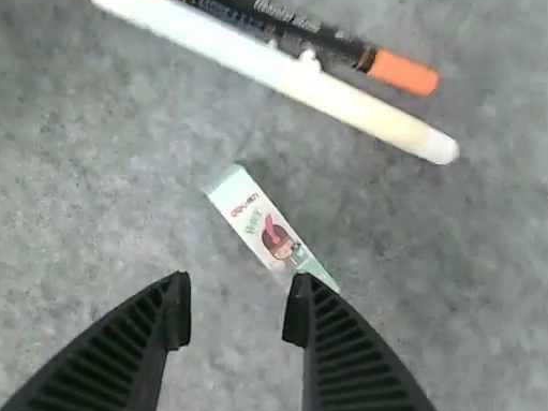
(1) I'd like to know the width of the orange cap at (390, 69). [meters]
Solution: 0.010 meters or so.
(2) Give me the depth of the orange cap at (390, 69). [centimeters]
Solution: Roughly 18.0 centimeters.
